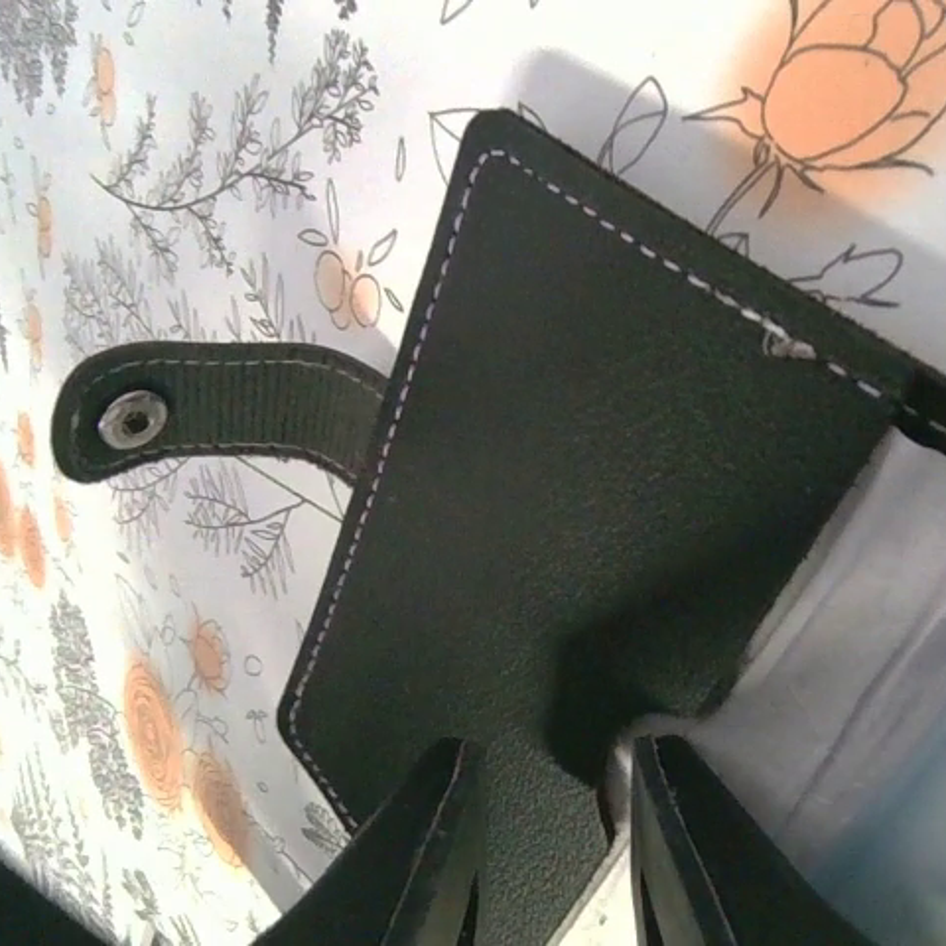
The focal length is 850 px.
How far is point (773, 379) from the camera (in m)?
0.08
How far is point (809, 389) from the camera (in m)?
0.07
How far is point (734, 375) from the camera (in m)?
0.08
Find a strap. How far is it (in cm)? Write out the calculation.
Location: (158, 399)
Endpoints: (218, 453), (219, 342)
Apparent span = √((219 - 218)² + (453 - 342)²) = 111 px
Real span ≈ 1.7 cm
Depth = focal length · real span / apparent span = 850 · 1.7 / 111 = 13.0 cm
